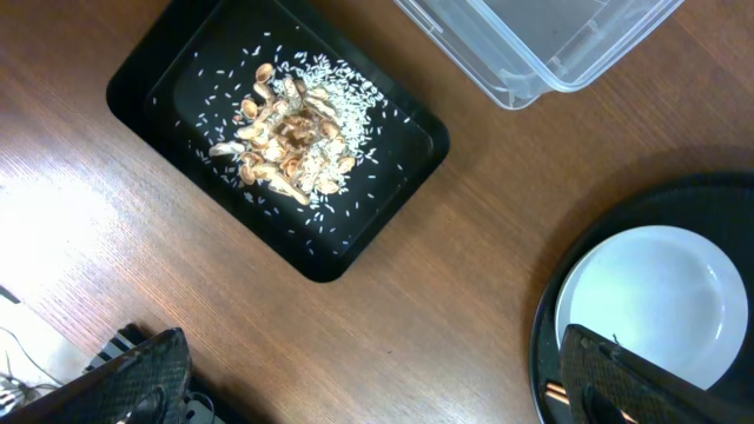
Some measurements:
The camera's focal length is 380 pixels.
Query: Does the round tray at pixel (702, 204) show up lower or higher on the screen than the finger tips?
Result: higher
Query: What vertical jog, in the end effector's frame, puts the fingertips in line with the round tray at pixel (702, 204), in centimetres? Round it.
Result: down: 9
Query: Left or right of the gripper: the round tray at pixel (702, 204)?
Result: right
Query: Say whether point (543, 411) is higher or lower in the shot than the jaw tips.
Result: lower
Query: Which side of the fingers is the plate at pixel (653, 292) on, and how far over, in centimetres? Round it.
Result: right: 28
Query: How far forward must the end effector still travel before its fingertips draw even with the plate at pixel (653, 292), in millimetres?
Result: 240
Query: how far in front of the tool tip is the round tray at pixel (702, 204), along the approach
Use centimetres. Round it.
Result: 27
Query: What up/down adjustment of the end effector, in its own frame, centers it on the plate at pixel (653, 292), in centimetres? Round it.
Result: down: 17
